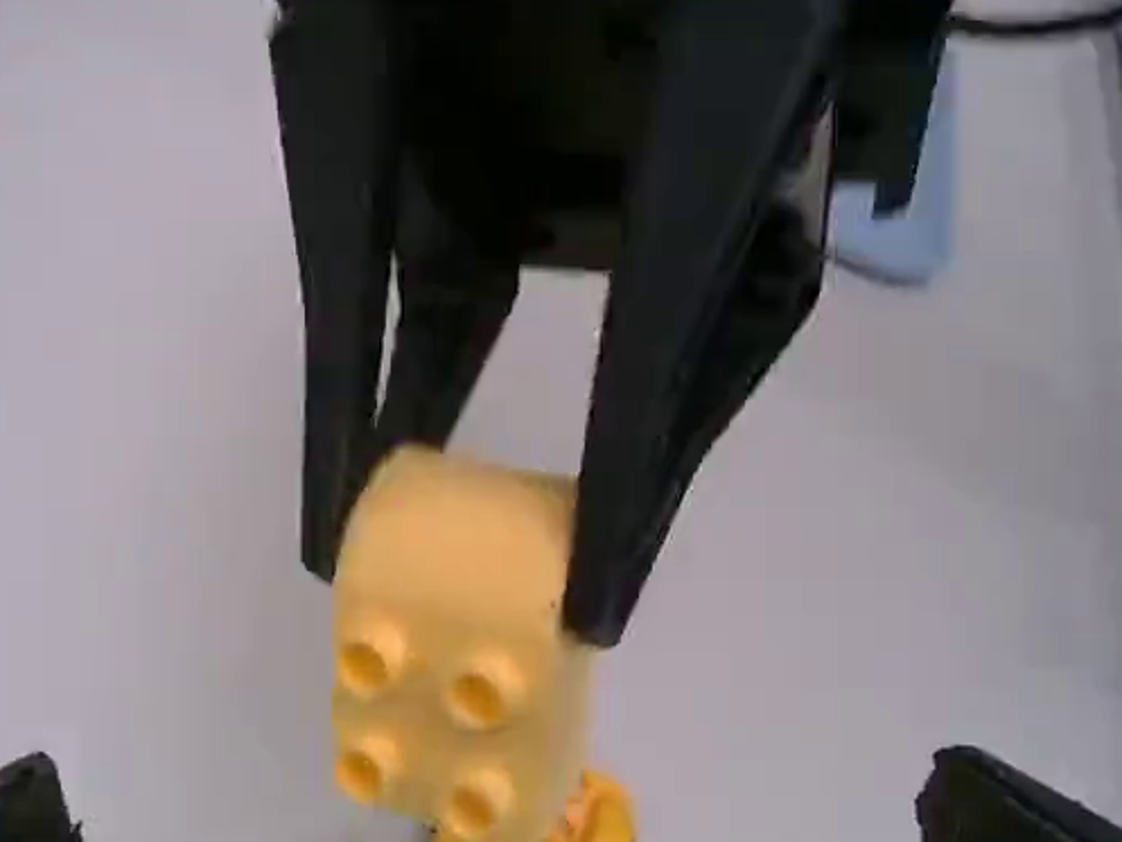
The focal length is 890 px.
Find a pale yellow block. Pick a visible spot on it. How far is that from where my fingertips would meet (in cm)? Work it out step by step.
Where the fingertips would meet: pixel (500, 800), depth ≈ 9.5 cm
Pale yellow block: pixel (459, 709), depth ≈ 10.9 cm
Ahead = object depth - fingertip depth = 10.9 - 9.5 = 1.4 cm
Right of the fingertips ≈ -0.5 cm
Down from the fingertips ≈ -0.6 cm
Distance = √(ahead² + right² + down²) = √(1.4² + (-0.5)² + (-0.6)²) = 1.6 cm
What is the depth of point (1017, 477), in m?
0.42
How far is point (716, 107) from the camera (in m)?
0.10
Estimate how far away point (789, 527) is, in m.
0.38
